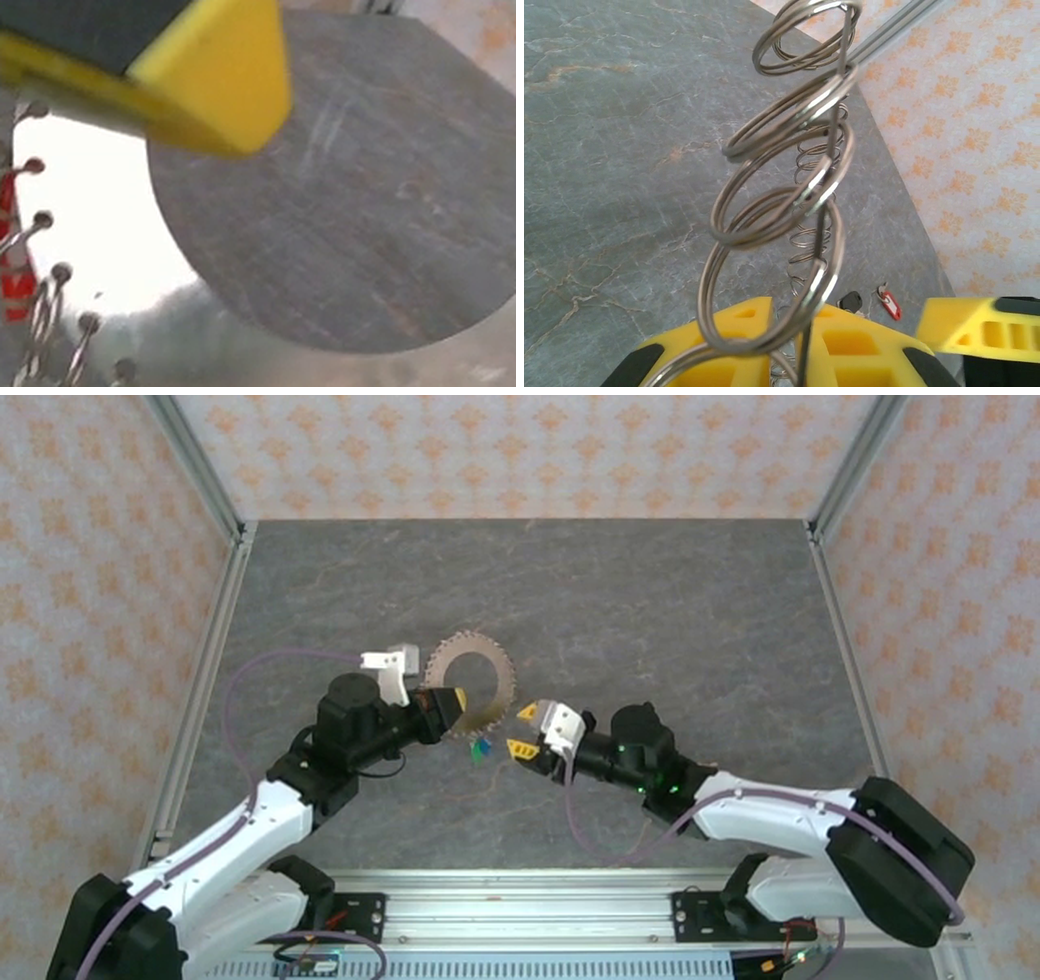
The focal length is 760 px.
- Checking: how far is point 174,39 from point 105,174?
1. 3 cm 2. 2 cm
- 1.
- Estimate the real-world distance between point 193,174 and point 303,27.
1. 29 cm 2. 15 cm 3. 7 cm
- 1.
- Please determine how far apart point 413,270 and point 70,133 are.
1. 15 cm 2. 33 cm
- 2.
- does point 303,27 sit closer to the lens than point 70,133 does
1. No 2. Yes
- 1.
